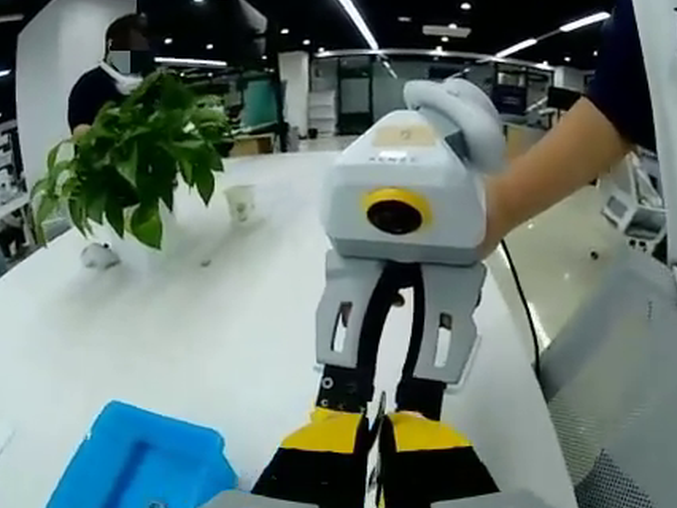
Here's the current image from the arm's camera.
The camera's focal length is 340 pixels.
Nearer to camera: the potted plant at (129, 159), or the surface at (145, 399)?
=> The closer one is the surface at (145, 399).
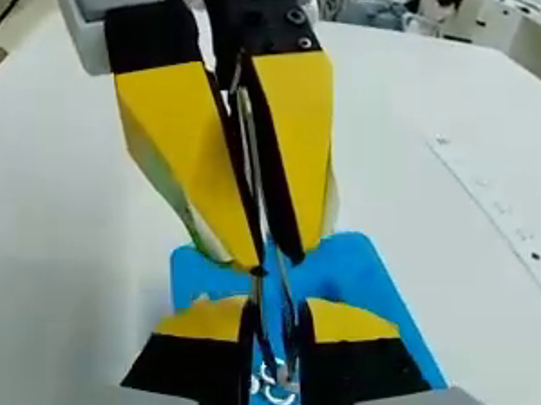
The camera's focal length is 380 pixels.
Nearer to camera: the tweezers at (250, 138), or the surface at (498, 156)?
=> The closer one is the tweezers at (250, 138).
